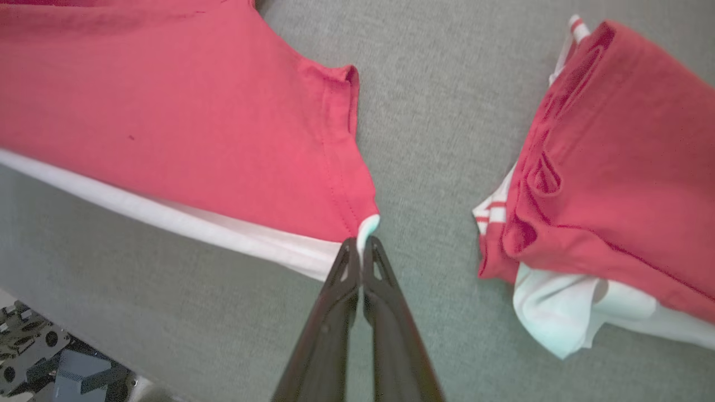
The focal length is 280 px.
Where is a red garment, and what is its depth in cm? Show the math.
Pixel: (611, 199)
Opposite edges: (600, 276), (647, 41)
Apparent size = √((647 - 600)² + (276 - 41)²) = 240 px
Physical size ≈ 11.3 cm
Depth = focal length · physical size / apparent size = 280 · 11.3 / 240 = 13.2 cm
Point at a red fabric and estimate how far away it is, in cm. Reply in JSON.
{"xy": [162, 96], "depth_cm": 18.5}
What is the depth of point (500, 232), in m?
0.154
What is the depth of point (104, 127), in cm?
18.4
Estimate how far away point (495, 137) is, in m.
0.176
